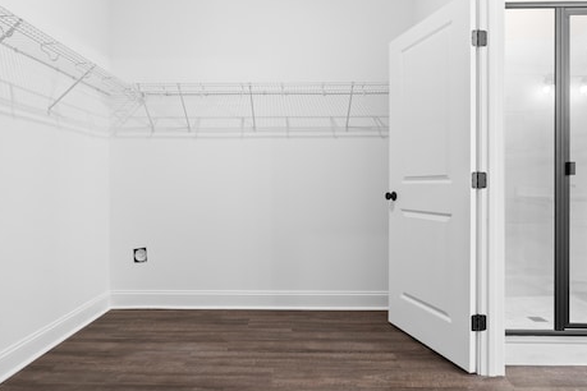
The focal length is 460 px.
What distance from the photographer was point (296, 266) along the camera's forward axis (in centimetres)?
372

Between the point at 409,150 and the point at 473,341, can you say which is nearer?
the point at 473,341

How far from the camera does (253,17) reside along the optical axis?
3667 millimetres

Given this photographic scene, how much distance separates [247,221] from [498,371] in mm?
2046

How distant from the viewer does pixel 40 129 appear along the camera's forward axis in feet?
8.76

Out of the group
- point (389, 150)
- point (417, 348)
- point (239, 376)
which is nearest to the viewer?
point (239, 376)

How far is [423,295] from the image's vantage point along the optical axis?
2.87 metres

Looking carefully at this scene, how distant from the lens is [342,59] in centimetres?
369

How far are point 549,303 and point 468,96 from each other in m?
1.63

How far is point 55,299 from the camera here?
9.47ft

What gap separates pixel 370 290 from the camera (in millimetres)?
3707

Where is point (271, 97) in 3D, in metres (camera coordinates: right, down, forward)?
(-0.18, -0.79, 3.71)

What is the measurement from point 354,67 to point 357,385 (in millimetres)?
2413

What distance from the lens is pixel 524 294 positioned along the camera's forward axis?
3.21 meters

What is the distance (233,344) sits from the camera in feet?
9.44

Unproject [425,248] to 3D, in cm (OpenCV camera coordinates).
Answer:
(81, 32, 286)

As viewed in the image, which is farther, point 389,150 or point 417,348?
point 389,150

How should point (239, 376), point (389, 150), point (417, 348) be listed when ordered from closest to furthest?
point (239, 376) < point (417, 348) < point (389, 150)

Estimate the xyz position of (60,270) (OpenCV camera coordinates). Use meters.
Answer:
(-1.48, 0.48, 2.95)

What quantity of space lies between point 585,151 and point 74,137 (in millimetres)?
3420

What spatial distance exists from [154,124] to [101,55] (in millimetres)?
644

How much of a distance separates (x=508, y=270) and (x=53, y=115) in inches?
125
